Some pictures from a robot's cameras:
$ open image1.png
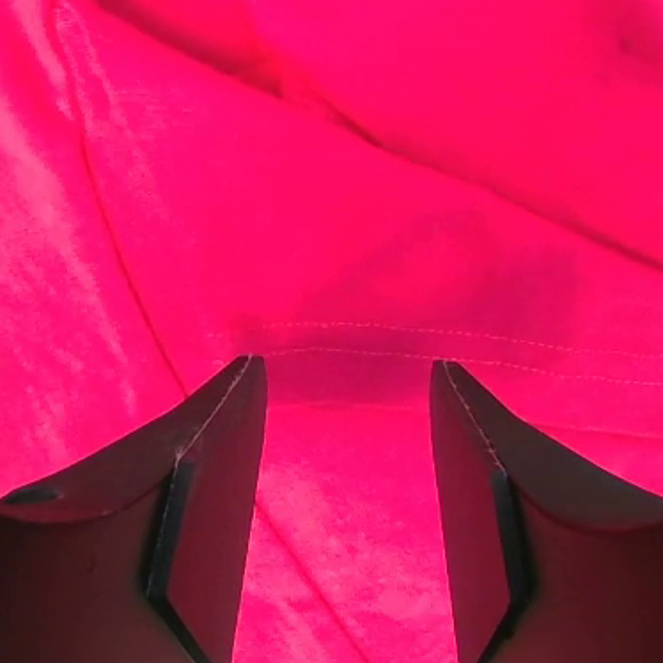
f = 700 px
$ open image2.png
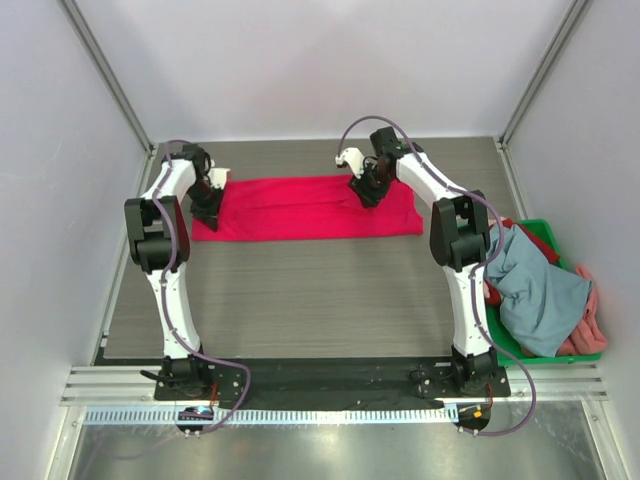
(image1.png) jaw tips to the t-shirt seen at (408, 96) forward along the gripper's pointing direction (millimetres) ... 46
